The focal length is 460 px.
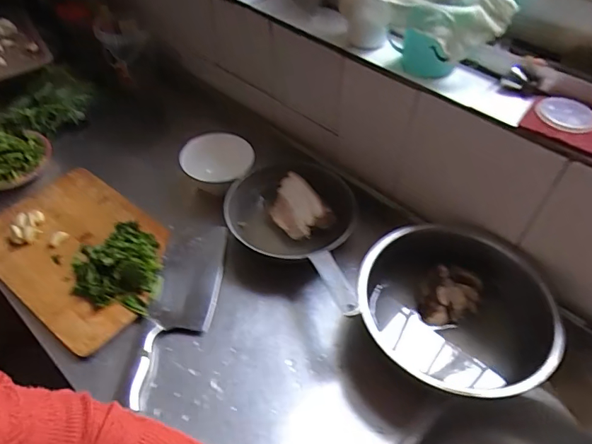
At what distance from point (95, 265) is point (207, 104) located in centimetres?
52.9

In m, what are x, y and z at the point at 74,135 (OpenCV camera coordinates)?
(-0.460, -0.180, 0.947)

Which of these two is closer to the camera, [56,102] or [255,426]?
[255,426]

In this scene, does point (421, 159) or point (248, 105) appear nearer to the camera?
point (421, 159)

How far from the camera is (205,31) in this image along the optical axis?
3.139 ft

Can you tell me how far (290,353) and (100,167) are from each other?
607mm

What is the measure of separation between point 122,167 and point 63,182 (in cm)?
15.9

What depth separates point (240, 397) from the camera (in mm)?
590

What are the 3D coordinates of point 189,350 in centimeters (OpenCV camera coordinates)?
(-14.7, 17.6, 62.6)

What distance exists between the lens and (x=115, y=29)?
960 mm

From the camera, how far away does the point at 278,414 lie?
574 mm

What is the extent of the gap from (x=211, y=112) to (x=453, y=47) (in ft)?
2.045

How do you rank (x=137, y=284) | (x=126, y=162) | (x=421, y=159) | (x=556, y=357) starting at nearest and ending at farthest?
(x=556, y=357)
(x=137, y=284)
(x=421, y=159)
(x=126, y=162)

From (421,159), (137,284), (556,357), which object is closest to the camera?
(556,357)

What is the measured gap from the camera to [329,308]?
67.3 centimetres

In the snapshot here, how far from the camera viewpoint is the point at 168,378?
601 mm

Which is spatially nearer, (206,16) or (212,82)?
(206,16)

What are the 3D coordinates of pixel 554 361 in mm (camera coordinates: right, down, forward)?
(304, 165, 540)

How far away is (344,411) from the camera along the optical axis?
576mm

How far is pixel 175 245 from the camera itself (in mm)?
745

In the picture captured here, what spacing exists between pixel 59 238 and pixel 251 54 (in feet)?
1.563

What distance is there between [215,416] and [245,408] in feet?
0.128

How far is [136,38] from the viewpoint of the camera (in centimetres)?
104.4
